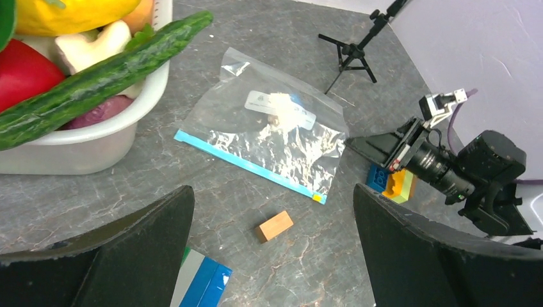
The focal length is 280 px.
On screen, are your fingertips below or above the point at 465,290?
Above
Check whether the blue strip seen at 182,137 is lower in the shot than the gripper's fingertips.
No
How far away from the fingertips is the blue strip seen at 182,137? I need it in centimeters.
About 31.1 centimeters
